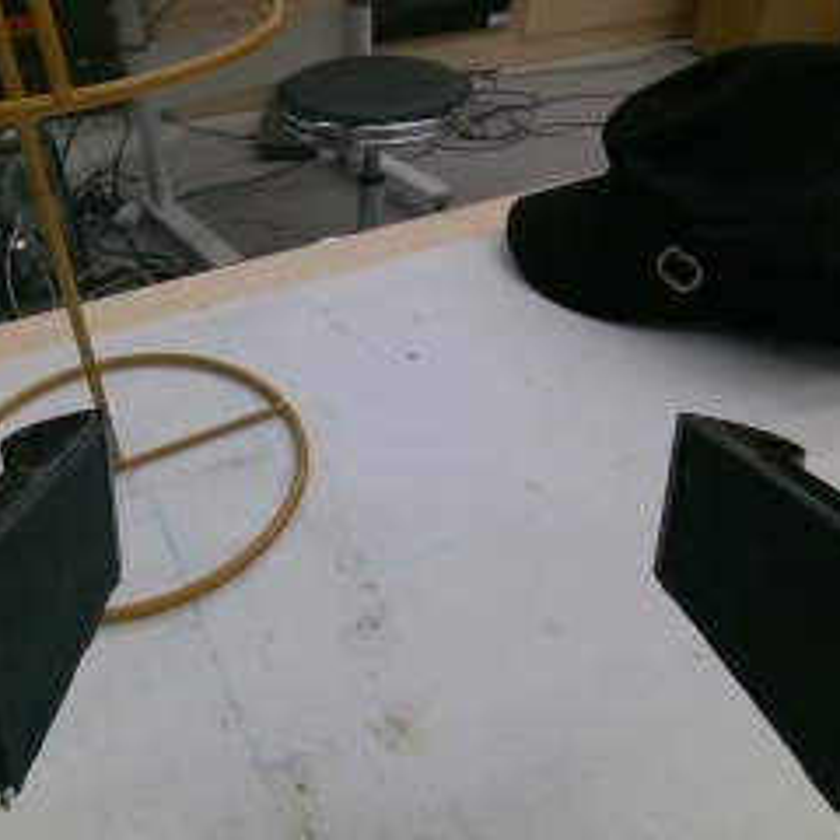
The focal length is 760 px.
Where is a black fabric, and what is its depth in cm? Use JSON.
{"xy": [824, 187], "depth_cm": 33.7}
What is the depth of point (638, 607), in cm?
26.6
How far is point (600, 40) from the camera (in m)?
2.81
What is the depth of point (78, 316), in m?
0.28
